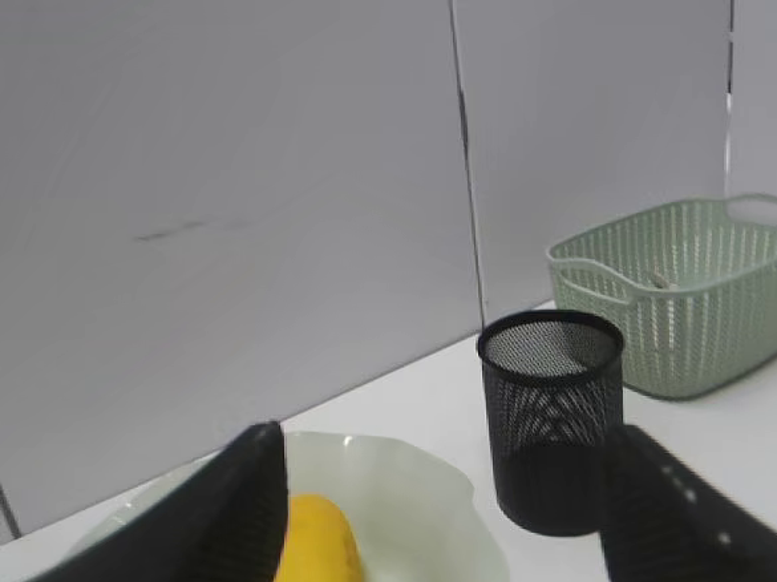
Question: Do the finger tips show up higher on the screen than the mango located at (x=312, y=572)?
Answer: Yes.

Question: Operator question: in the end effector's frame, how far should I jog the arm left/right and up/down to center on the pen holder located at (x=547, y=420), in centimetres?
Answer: Right: 6.0cm, then down: 11.0cm.

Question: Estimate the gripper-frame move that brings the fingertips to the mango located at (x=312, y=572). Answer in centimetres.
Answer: Left: 5.3cm, then down: 14.7cm, then forward: 12.7cm.

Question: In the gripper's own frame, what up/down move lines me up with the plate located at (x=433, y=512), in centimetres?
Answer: Down: 15.0cm.

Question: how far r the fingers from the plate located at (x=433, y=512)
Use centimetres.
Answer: 22.6cm.

